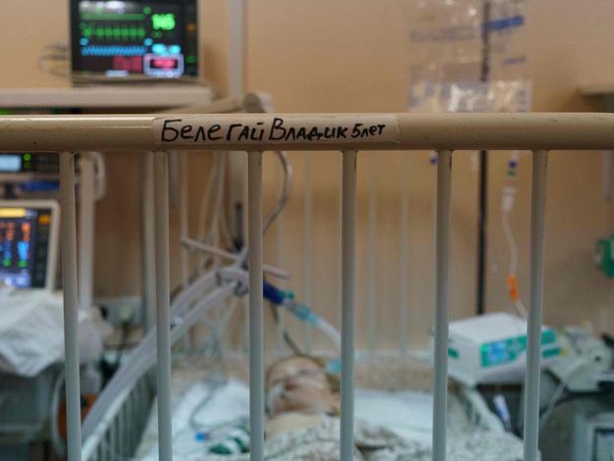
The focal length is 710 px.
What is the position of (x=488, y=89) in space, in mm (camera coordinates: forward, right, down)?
(2084, 532, -412)

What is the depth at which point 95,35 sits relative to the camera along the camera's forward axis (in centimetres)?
199

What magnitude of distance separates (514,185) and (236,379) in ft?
3.47

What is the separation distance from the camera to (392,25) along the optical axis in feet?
7.31

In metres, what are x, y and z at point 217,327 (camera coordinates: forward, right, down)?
(2.19, -0.28, 0.30)

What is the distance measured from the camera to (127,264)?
2286 millimetres

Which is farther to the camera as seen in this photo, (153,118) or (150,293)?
(150,293)

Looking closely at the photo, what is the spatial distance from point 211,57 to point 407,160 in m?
0.70

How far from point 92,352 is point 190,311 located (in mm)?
384

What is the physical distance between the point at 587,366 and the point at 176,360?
3.99 feet

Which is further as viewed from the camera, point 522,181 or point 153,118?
point 522,181

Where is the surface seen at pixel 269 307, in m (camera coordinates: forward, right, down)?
(2.26, -0.12, 0.25)

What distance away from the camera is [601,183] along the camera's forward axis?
2.26 m

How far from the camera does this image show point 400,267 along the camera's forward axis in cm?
229

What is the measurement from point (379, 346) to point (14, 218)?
1191mm

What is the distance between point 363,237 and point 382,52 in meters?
0.59

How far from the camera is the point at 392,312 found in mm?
2323

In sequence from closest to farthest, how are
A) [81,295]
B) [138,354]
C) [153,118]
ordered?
1. [153,118]
2. [138,354]
3. [81,295]

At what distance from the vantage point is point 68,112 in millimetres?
2068

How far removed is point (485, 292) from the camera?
2299 mm

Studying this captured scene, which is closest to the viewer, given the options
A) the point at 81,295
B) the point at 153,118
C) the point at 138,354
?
the point at 153,118

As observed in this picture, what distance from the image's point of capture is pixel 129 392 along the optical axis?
1.89 m

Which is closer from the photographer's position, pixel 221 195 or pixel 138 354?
pixel 138 354
